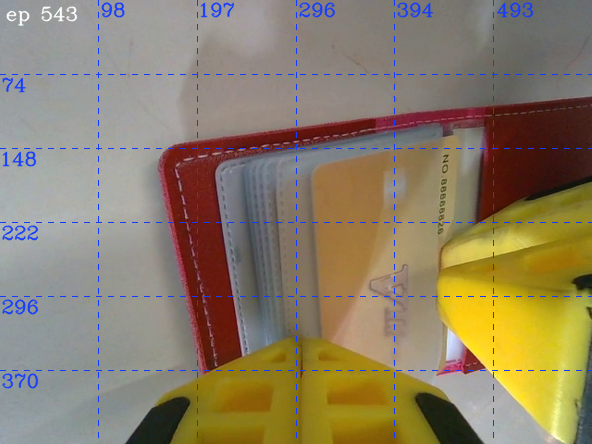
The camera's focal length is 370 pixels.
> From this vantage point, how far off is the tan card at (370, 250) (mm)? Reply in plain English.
About 100 mm from the camera.
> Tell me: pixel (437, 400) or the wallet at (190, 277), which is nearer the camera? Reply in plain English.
Pixel (437, 400) sits closer.
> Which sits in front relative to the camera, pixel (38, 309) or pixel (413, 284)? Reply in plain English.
Pixel (38, 309).
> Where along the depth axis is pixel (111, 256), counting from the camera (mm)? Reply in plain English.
It's about 78 mm away.
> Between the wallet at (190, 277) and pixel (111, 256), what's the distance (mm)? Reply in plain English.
approx 17 mm
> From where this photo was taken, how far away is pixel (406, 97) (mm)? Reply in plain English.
106 mm, roughly.
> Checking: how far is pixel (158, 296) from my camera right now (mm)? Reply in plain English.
Pixel (158, 296) sits about 85 mm away.
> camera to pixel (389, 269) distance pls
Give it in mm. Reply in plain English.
It's 106 mm away.
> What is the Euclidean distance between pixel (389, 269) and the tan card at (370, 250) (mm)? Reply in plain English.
It comes to 11 mm.
